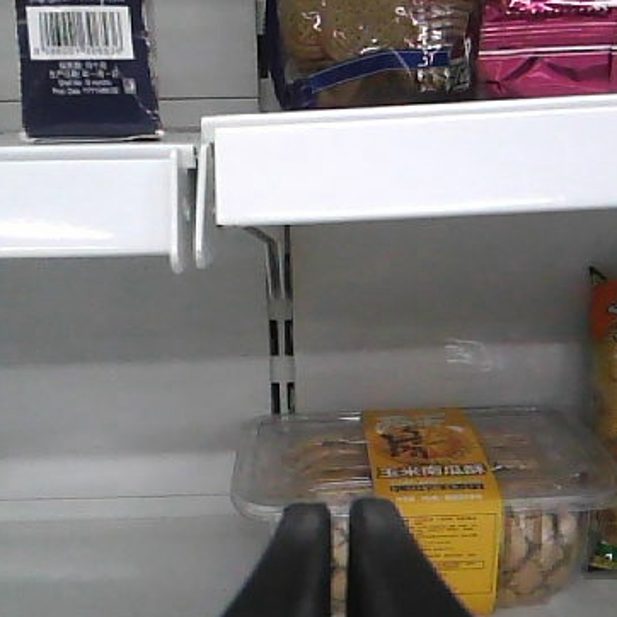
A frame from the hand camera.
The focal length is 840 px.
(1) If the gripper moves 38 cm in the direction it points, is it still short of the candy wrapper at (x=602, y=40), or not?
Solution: no
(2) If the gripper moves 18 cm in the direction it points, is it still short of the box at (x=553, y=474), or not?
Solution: yes
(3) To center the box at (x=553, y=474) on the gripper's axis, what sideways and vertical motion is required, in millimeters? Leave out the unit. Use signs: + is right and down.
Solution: [+135, +180]
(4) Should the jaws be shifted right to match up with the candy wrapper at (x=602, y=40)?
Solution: yes
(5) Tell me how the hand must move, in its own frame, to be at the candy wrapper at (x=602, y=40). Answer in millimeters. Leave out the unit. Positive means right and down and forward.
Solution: [+103, -66, +237]
